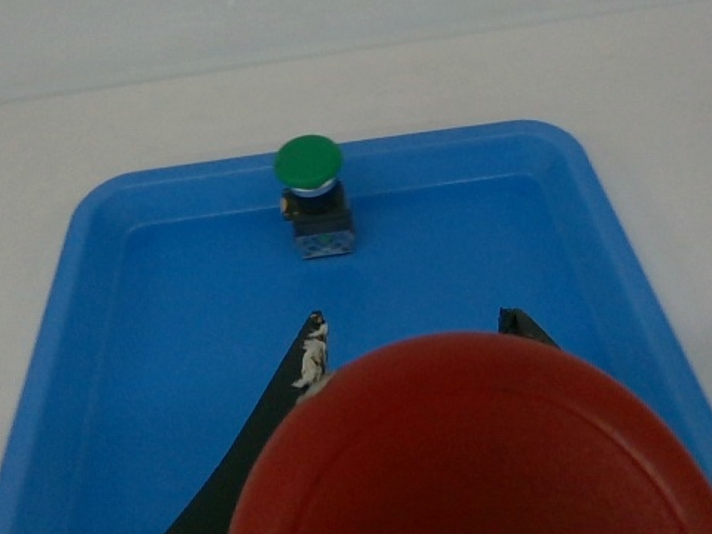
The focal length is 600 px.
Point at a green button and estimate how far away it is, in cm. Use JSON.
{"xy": [309, 163], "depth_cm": 32.8}
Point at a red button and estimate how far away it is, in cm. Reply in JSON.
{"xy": [484, 454], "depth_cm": 6.3}
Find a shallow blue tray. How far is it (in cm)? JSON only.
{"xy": [144, 424], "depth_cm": 31.9}
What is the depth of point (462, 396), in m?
0.07
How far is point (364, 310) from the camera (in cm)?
35.2
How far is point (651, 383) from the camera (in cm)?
29.0
